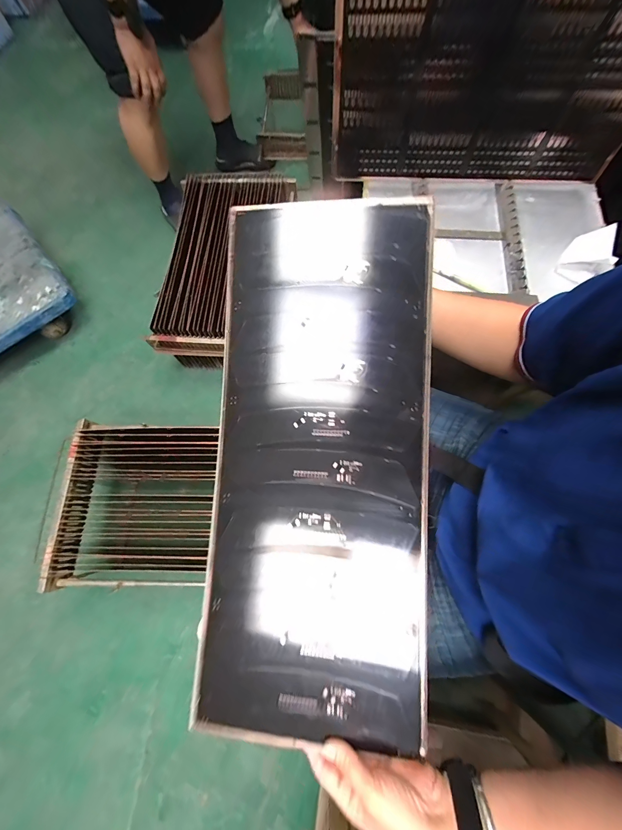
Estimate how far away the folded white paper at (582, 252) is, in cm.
55.7
